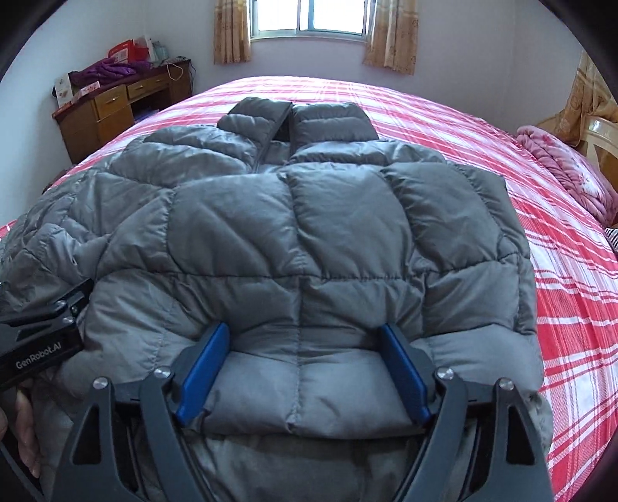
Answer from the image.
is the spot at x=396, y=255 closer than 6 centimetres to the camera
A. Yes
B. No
B
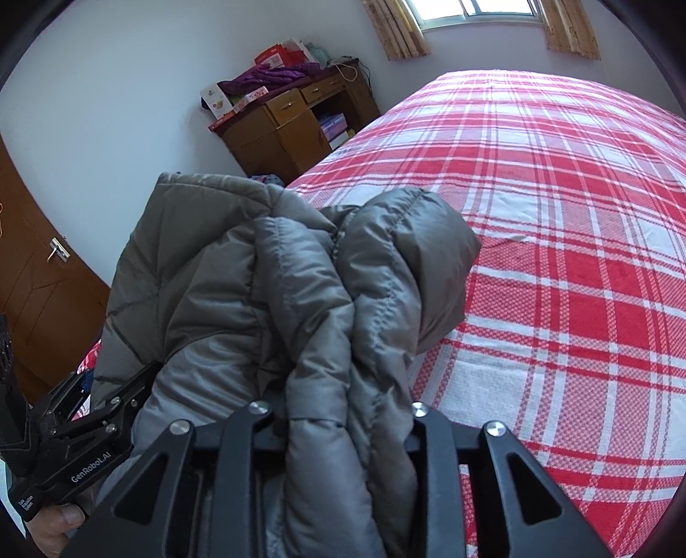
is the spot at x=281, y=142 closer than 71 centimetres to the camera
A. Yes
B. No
B
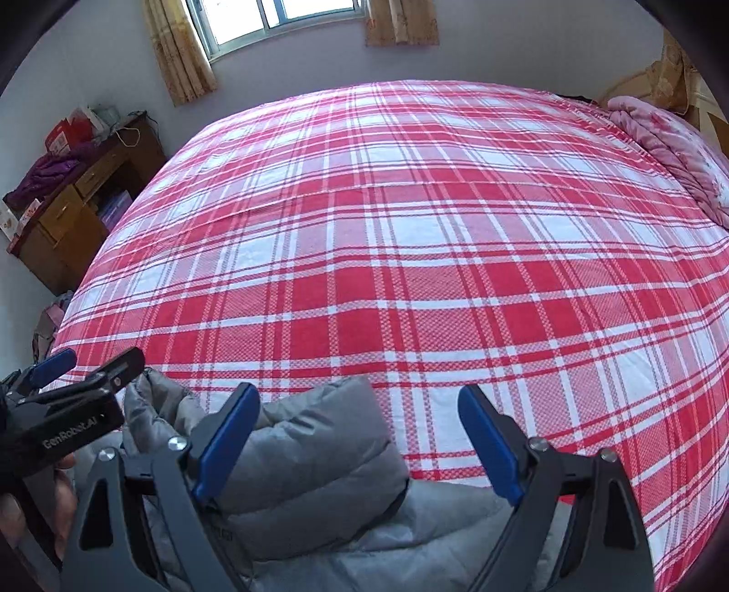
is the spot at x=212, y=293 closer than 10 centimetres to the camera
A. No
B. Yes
A
